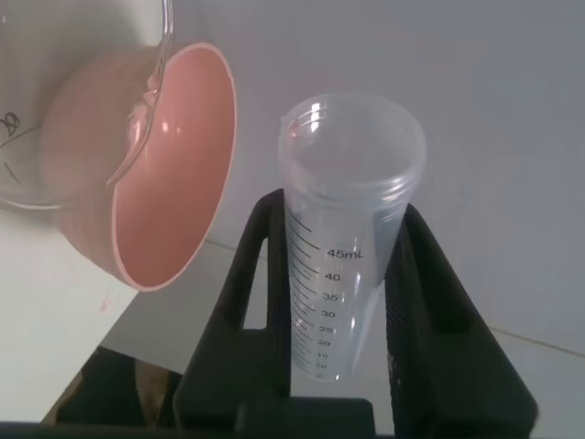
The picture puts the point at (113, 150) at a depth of 16.8 cm.
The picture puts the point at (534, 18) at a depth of 23.8 cm.
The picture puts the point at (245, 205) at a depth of 40.4 cm.
